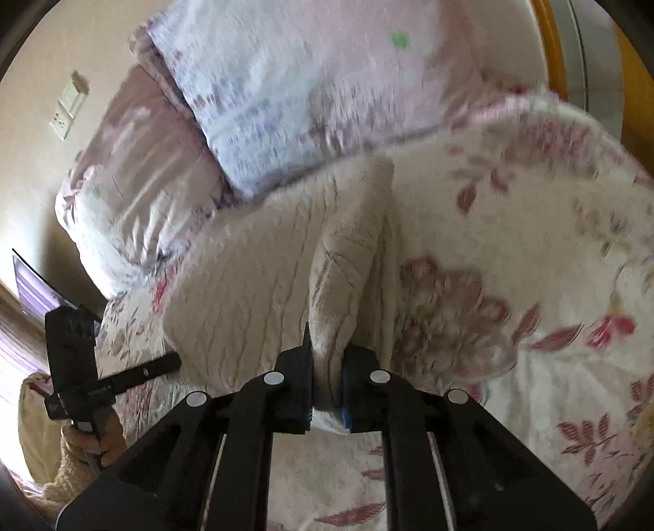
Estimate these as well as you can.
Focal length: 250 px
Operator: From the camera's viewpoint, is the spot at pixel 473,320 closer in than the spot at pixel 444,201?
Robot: yes
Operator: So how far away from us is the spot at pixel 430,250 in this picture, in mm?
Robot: Depth: 185 millimetres.
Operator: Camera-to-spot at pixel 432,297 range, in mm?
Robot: Approximately 163 millimetres.
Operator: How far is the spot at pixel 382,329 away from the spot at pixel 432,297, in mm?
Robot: Estimated: 48 millimetres.
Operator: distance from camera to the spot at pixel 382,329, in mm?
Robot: Roughly 143 millimetres.
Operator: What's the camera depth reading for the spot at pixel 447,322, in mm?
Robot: I'd say 147 millimetres.
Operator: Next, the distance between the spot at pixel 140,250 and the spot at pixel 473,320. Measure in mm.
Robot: roughly 511 millimetres
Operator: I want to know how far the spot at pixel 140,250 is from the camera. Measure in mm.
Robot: Close to 382 millimetres.
